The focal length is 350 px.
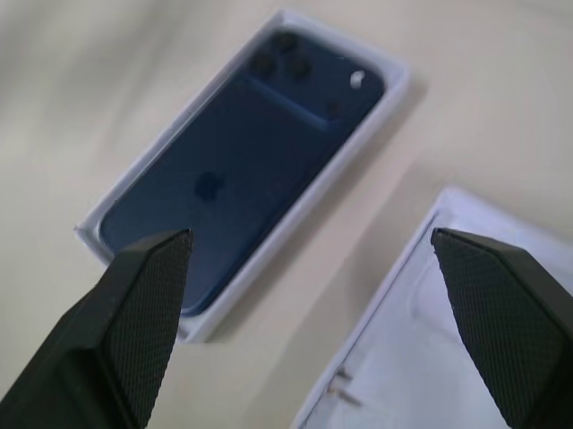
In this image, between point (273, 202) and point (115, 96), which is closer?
point (273, 202)

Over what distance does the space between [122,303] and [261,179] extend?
0.122 metres

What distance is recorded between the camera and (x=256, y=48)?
0.692 feet

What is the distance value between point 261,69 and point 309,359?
15.5cm

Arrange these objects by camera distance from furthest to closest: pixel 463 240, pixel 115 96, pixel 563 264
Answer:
pixel 115 96, pixel 563 264, pixel 463 240

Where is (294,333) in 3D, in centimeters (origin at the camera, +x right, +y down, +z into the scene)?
(0.6, 5.6, 16.5)

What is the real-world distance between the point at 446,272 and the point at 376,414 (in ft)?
0.271

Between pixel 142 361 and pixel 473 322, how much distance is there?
0.073 m

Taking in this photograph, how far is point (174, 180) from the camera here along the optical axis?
0.188 m

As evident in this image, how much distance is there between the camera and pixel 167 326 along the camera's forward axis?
0.081 metres

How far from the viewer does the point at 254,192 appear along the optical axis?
0.175m

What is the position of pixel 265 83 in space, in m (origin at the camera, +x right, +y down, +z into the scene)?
(-0.009, -0.072, 0.195)

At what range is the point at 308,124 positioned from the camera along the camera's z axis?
181 millimetres

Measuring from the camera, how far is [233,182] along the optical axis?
0.588 ft

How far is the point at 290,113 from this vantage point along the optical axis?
18.5 cm

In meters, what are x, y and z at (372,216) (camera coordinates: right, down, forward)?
(0.044, 0.001, 0.174)

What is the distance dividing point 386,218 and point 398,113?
60 mm

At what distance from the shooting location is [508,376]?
6.9cm

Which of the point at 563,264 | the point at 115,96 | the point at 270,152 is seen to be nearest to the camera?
the point at 563,264

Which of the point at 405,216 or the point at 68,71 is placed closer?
the point at 405,216

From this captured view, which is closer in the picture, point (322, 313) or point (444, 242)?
point (444, 242)

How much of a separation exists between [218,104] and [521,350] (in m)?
0.178

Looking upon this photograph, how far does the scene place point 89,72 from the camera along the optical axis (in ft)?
0.835
